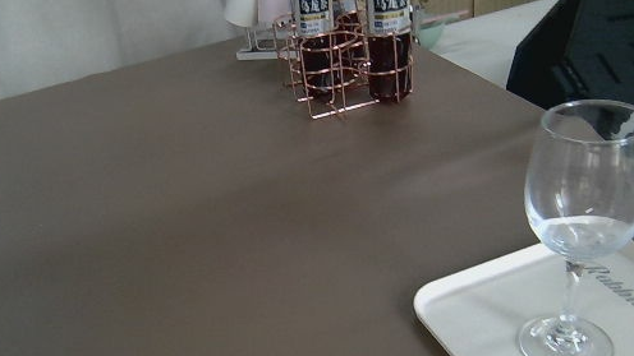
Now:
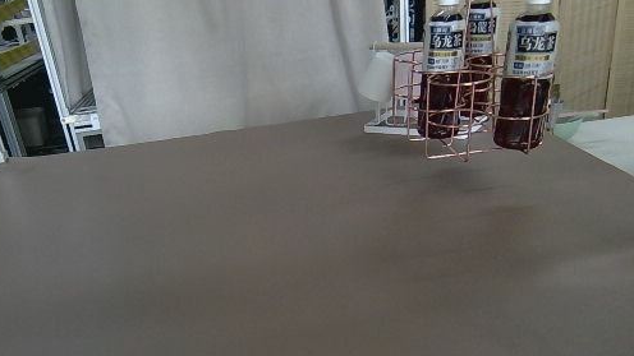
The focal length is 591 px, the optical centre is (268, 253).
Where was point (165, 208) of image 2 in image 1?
[40, 167]
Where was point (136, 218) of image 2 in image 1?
[10, 182]
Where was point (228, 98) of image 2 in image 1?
[99, 36]
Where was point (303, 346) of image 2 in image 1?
[185, 290]
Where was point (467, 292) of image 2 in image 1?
[335, 214]
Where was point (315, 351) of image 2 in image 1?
[196, 293]
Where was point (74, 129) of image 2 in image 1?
out of view
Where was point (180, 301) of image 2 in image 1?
[63, 263]
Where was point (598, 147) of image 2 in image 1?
[462, 49]
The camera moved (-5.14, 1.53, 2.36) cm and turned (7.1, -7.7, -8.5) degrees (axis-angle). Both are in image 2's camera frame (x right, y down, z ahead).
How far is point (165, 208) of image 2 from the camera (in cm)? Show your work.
Same point in image 1: (40, 167)
Lens distortion: small
Without the rotation = (40, 167) rotated by (-7.1, 7.7, 8.5) degrees = (138, 217)
Disparity in x = 138 − 165 = -27 px
Pixels from centre = 138 − 268 = -130 px
Depth = (focal length × move right − pixels from centre × move ahead) / disparity = (591 × (-5.14) − (-130) × 2.36) / (-27) = (-3037.74 − (-306.8)) / (-27) = -2730.94 / (-27) = 101.1 cm
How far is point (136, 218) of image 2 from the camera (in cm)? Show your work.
Same point in image 1: (10, 182)
Lens distortion: small
Without the rotation = (10, 182) rotated by (-7.1, 7.7, 8.5) degrees = (109, 227)
Disparity in x = 109 − 136 = -27 px
Pixels from centre = 109 − 268 = -159 px
Depth = (focal length × move right − pixels from centre × move ahead) / disparity = (591 × (-5.14) − (-159) × 2.36) / (-27) = (-3037.74 − (-375.24)) / (-27) = -2662.5 / (-27) = 98.6 cm
